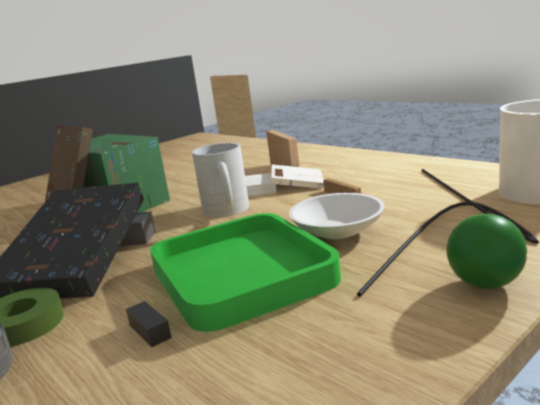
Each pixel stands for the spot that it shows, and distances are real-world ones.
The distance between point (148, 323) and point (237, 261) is 0.135 m.
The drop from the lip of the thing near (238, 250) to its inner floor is 0.019 m.
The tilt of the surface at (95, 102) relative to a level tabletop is 90 degrees.
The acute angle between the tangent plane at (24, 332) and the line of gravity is 0 degrees.
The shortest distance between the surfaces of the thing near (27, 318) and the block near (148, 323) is 0.072 m.
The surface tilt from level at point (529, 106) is 90 degrees.
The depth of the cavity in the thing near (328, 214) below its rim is 0.023 m.
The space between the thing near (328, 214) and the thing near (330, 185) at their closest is 0.051 m.
